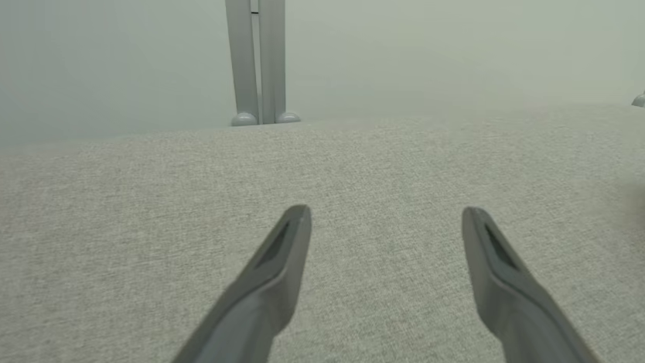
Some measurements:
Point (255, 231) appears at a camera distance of 206 millimeters.
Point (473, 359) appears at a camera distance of 146 millimeters.
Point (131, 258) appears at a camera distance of 189 millimeters.
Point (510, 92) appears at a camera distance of 756 millimeters.
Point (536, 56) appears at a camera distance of 724 millimeters.
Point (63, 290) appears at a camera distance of 173 millimeters.
